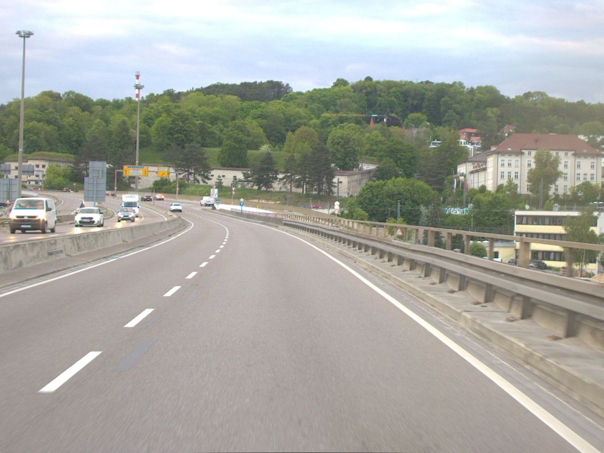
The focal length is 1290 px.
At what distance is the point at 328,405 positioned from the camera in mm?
9909

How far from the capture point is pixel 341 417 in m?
9.40

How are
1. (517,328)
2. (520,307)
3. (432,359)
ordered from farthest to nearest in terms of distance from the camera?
(520,307), (517,328), (432,359)

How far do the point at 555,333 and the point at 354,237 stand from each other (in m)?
36.7

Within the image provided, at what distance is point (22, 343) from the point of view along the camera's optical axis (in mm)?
14311

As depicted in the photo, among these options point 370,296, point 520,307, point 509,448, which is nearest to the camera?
point 509,448

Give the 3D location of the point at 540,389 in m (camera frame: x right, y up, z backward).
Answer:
(2.01, -1.37, -10.96)

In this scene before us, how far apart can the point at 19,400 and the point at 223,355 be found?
11.4 ft

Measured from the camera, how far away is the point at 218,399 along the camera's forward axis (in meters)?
10.3

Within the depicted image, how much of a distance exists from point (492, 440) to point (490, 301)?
32.8 ft

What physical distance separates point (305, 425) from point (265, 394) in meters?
1.30

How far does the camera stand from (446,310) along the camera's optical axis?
19129 millimetres

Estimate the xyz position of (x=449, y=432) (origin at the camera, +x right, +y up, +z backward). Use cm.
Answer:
(99, -139, -877)

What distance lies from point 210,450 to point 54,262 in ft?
80.1

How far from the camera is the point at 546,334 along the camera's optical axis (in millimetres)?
13867

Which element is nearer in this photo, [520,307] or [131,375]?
[131,375]

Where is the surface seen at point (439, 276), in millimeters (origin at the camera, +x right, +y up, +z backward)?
(2665, -970, -25031)

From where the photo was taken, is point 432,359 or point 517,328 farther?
point 517,328

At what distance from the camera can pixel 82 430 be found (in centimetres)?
875

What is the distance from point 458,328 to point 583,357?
4737mm

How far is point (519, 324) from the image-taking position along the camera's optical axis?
15.2 m

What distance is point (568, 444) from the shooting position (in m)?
8.34

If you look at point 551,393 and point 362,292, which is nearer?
point 551,393
